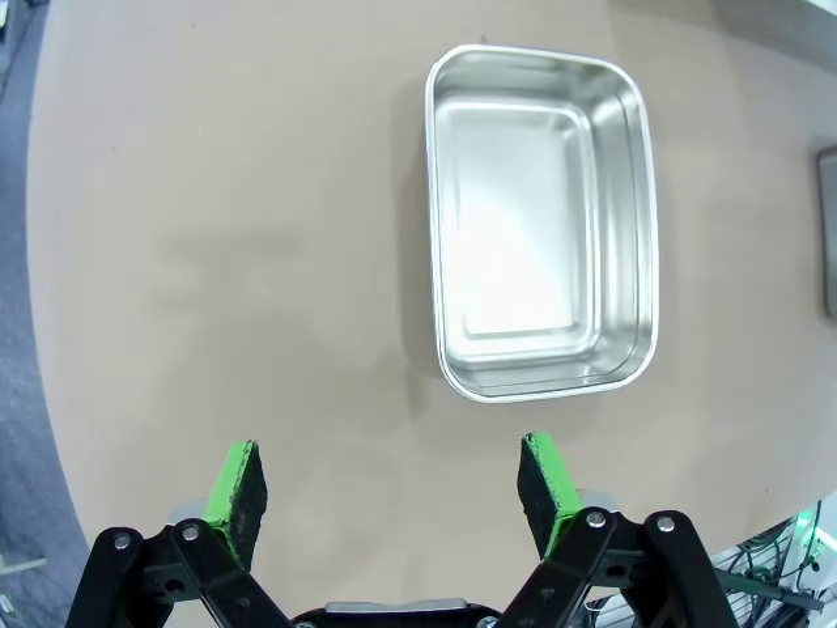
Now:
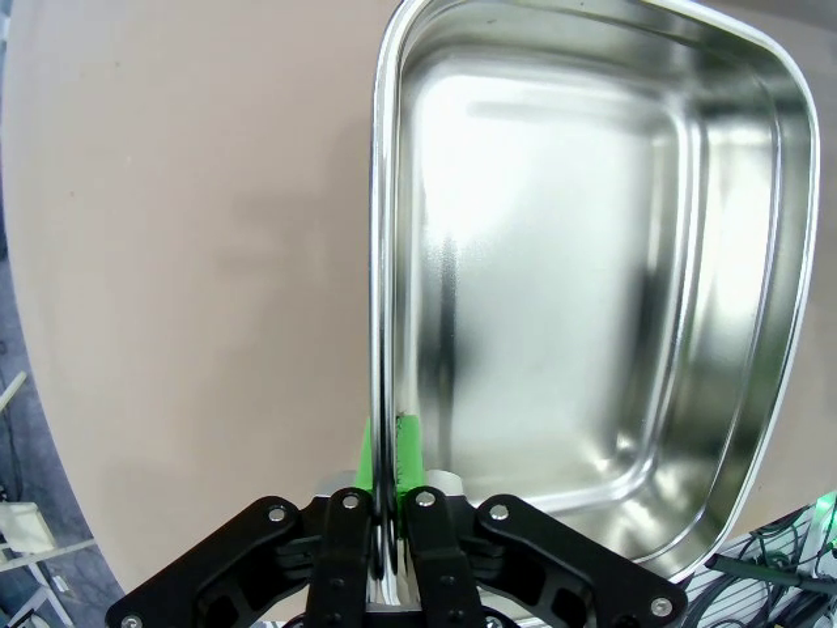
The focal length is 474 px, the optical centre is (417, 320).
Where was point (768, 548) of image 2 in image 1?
[754, 563]
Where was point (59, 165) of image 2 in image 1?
[108, 119]
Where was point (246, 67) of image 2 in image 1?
[344, 46]
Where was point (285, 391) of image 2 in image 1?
[356, 387]
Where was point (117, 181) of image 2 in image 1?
[180, 143]
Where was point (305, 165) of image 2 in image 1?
[401, 152]
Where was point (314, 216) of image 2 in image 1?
[407, 204]
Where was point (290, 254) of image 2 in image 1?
[378, 241]
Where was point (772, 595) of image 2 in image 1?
[756, 610]
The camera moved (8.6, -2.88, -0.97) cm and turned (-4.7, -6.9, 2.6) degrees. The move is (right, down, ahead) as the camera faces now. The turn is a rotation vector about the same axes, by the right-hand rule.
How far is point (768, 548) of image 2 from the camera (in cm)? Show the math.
Same point in image 1: (754, 563)
Lens distortion: too large to triangulate
Estimated depth ≈ 52.2 cm
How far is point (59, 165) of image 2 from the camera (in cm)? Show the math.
Same point in image 1: (108, 119)
Lens distortion: too large to triangulate
Estimated depth ≈ 26.5 cm
